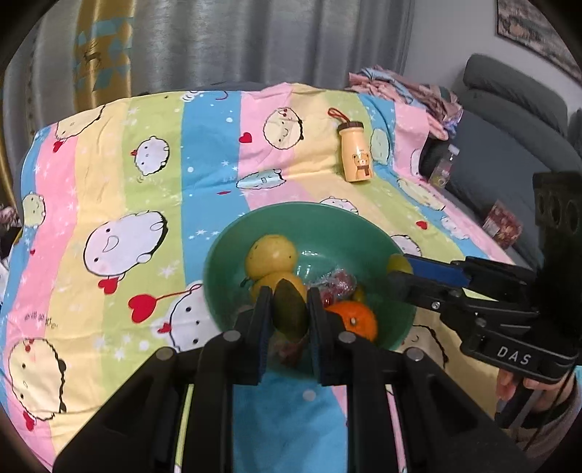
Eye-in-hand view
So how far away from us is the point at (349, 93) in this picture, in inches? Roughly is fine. ~20 in
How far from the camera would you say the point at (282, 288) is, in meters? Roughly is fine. ~0.12 m
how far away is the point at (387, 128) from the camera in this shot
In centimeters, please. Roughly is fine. ~56 cm
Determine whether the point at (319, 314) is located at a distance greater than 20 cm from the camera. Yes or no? no
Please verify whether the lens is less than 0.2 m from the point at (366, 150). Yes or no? no
